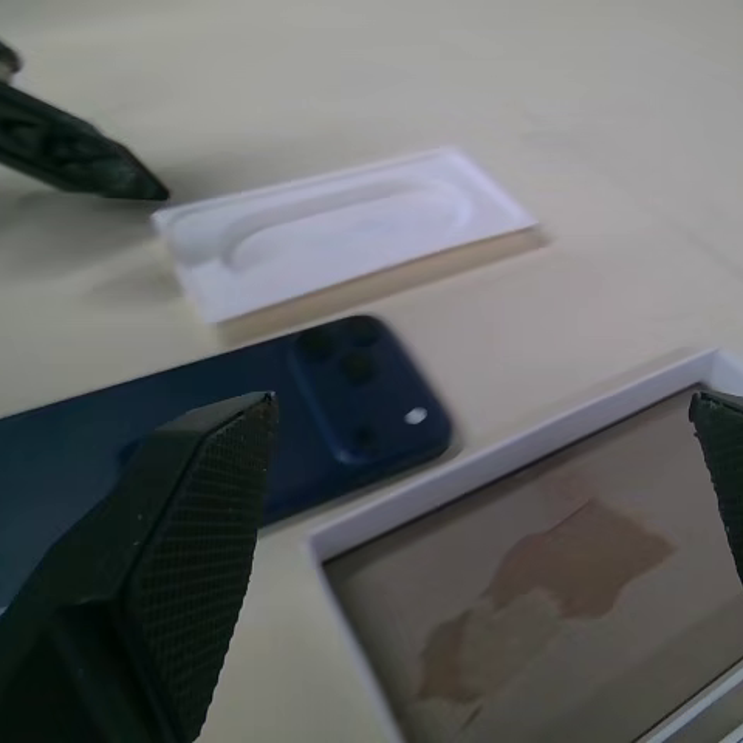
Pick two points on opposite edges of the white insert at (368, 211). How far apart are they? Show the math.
Real size ≈ 17.2 cm
Opposite edges: (177, 270), (486, 175)
Size in the image = √((486 - 177)² + (270 - 175)²) = 323 px
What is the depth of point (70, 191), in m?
0.279
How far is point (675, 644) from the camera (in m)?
0.165
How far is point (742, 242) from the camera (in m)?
0.300
